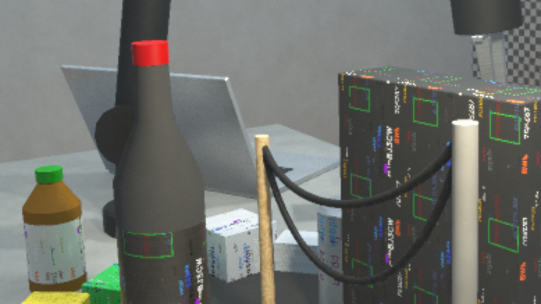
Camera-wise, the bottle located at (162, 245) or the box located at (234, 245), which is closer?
The bottle.
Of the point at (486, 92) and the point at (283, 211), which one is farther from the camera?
The point at (283, 211).
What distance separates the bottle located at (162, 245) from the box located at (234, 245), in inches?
Approximately 10.9 in.
